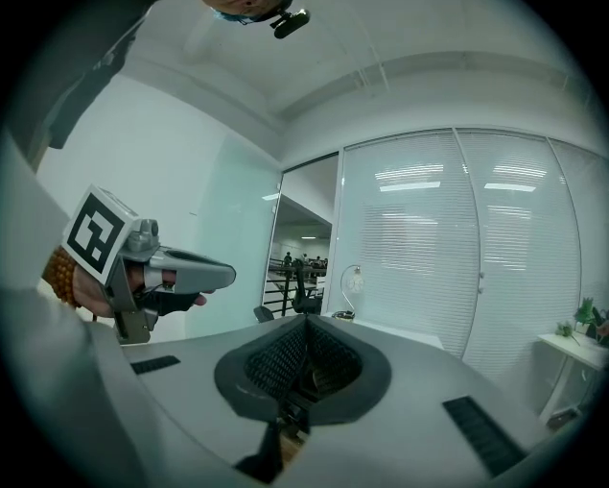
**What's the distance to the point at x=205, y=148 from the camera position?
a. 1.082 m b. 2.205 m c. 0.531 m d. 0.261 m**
a

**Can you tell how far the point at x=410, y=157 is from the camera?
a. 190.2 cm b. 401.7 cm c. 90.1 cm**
c

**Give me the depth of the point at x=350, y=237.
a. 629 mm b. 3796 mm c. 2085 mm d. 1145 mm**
d

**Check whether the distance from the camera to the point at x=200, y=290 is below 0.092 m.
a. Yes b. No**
b

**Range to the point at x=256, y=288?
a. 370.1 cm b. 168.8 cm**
b

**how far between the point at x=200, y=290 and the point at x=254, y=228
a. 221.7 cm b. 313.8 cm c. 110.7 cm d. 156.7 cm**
d

